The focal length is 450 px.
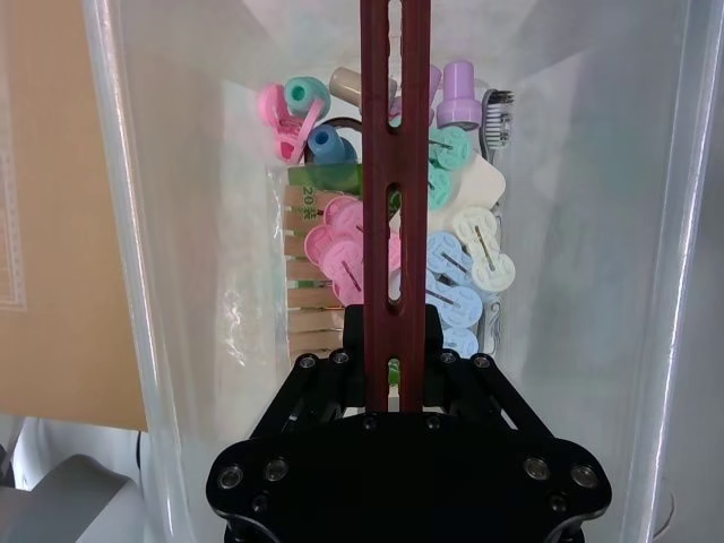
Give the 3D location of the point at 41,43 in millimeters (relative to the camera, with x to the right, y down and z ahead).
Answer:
(-304, -219, 421)

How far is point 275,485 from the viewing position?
10.6 cm

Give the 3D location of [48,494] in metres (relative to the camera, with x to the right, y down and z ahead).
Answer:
(-0.351, 0.251, 0.495)

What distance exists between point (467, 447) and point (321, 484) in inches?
1.52

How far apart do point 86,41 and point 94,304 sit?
265 millimetres

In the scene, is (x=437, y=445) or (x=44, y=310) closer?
(x=437, y=445)

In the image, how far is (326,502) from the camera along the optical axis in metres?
0.102

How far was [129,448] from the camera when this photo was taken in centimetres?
67.3

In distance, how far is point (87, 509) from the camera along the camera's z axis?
49.8 cm

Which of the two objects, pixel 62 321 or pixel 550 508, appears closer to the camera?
pixel 550 508

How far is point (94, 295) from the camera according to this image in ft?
1.569

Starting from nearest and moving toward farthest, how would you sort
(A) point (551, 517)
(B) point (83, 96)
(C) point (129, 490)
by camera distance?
(A) point (551, 517) < (B) point (83, 96) < (C) point (129, 490)

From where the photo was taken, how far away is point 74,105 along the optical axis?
0.432 m

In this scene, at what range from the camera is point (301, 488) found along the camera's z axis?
0.105m

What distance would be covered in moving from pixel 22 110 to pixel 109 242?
15.0 centimetres

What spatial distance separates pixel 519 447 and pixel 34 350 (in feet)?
1.845

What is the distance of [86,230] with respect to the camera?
1.513 ft
